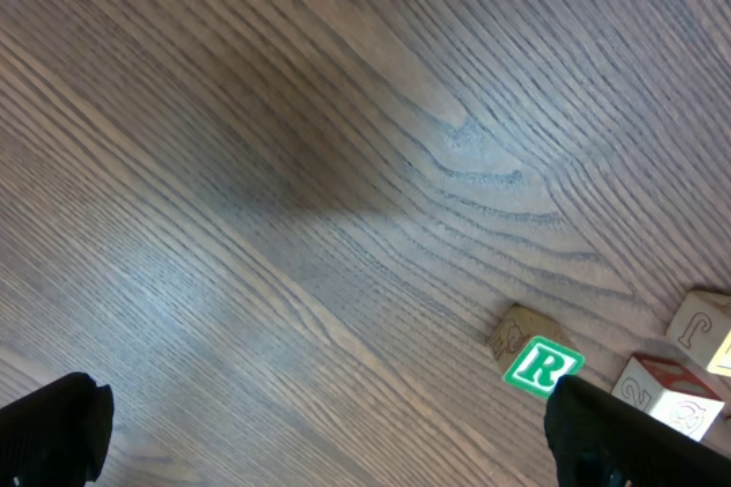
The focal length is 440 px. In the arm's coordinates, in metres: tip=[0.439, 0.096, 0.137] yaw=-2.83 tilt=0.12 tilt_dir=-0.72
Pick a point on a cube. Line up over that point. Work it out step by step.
Cube: at (658, 386)
Where the gripper would land: (329, 214)
Offset right in the picture ≈ 0.171 m
Offset up in the picture ≈ -0.078 m
Picture right, in the arm's axes = (cos(yaw), sin(yaw)) = (cos(-2.83), sin(-2.83)) = (-0.952, -0.307)
Picture up, in the arm's axes = (-sin(yaw), cos(yaw)) = (0.307, -0.952)
Move = offset right · picture right + offset up · picture up = 0.171 · (-0.952, -0.307) + (-0.078) · (0.307, -0.952) = (-0.187, 0.022) m
New position = tip + move = (0.439, 0.096) + (-0.187, 0.022) = (0.252, 0.118) m
Length of the move = √((-0.187)² + 0.022²) = 0.188 m
Lined up before the move (within 0.02 m)? 0.188 ≥ 0.02, so no
